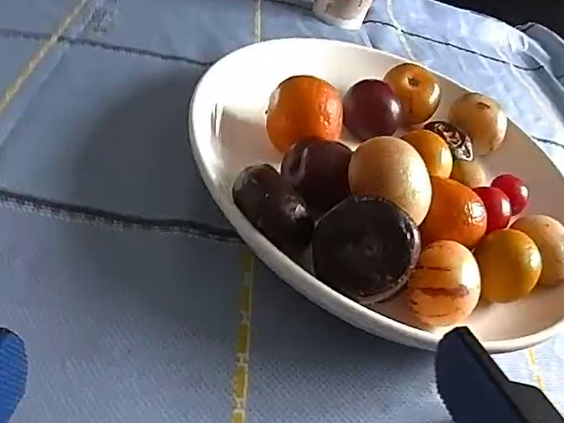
From the camera's view, compared with the dark purple fruit seen at (366, 243), is the white bowl seen at (230, 99) right or left? left
From this view, does the dark purple fruit seen at (366, 243) appear wider than 85 mm? Yes or no? no
Quick one: in the image, is the white bowl seen at (230, 99) right of the red tomato seen at (507, 184) or left of it? left
The white bowl seen at (230, 99) stays put while the dark purple fruit seen at (366, 243) is moved to it. Is that move closer to the camera or farther from the camera? farther
Thinking about the red tomato seen at (507, 184), would the dark purple fruit seen at (366, 243) need to go farther away from the camera or closer to the camera to end up in the same spot? farther
Judging by the image, which way, down or up, should the white bowl seen at (230, 99) go to reach the dark purple fruit seen at (366, 243)? down
